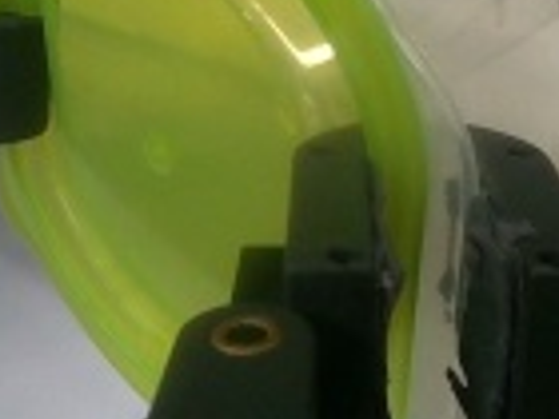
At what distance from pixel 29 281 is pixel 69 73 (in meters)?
0.13

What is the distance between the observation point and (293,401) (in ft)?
0.21

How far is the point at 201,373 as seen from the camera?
68mm

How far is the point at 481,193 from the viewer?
91 mm

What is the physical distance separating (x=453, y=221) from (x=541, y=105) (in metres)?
0.13

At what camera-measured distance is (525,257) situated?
0.250ft

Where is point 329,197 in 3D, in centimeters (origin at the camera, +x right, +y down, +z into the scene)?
(0.5, -0.1, 8.7)

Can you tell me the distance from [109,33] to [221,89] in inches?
1.11

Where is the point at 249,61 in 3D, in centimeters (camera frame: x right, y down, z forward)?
(-0.4, -2.0, 11.9)

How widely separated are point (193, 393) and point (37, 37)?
0.10 meters

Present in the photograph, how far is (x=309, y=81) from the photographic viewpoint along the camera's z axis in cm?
11.0

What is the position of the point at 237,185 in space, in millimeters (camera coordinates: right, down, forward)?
(-6, -4, 127)

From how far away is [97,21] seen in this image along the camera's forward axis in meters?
0.14

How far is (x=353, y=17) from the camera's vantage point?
0.10 m

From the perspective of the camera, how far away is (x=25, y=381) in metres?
0.25

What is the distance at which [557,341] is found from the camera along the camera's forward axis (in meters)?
0.08
